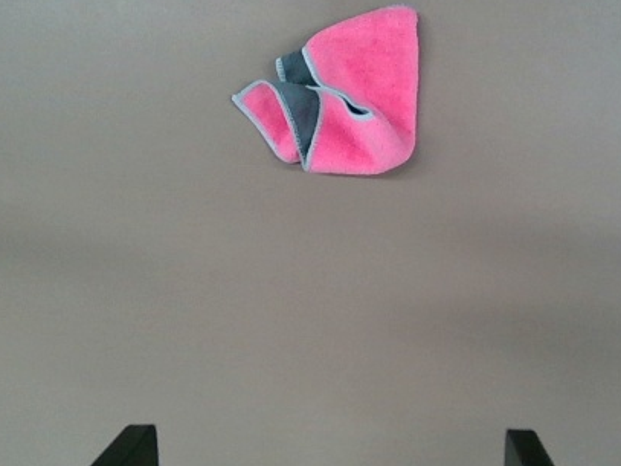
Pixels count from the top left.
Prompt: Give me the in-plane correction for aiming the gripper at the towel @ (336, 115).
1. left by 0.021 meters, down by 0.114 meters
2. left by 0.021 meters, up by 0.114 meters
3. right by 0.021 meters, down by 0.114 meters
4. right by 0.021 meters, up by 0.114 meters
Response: 2

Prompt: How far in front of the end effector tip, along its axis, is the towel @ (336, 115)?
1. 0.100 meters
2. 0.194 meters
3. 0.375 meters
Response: 3

